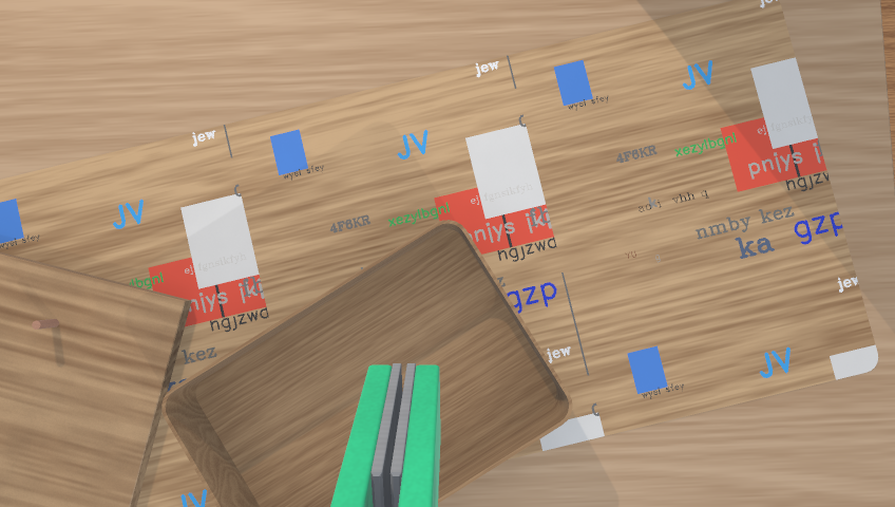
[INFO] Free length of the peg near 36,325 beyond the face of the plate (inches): 0.6 inches
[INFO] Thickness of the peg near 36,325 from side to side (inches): 0.2 inches
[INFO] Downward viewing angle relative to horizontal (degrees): 87 degrees
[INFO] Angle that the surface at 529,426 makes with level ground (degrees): 89 degrees
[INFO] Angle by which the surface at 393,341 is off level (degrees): 0 degrees
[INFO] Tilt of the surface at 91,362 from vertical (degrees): 90 degrees
